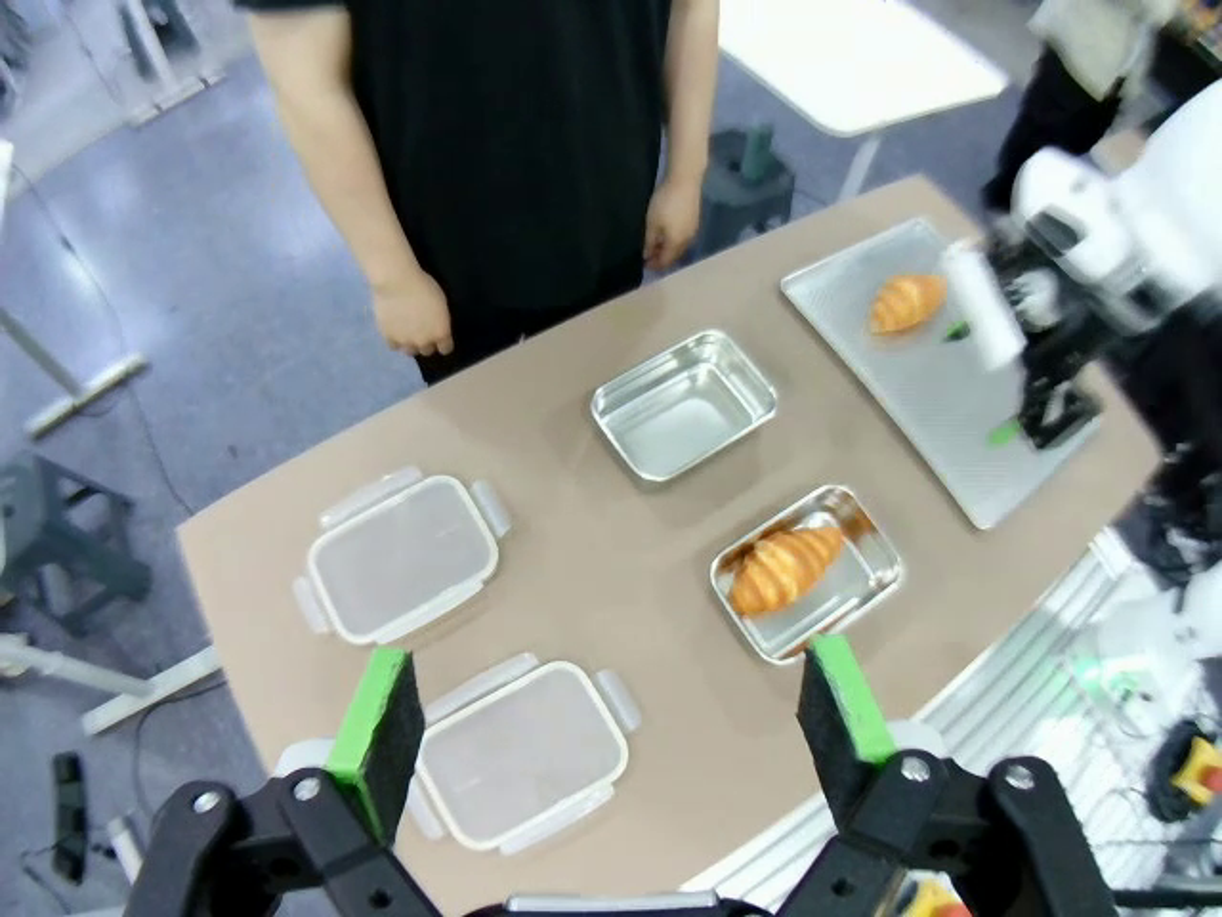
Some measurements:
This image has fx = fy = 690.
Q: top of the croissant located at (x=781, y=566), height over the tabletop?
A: Its top is 50 millimeters up.
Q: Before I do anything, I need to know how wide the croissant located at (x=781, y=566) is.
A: Something like 70 millimeters.
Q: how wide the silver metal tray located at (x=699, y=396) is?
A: I'd say 127 millimeters.
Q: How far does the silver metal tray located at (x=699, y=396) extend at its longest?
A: 180 millimeters, roughly.
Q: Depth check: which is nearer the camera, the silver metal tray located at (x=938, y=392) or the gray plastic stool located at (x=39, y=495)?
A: The silver metal tray, by the look of it.
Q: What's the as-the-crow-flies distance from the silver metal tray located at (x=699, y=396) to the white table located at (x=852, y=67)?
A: Looks like 846 millimeters.
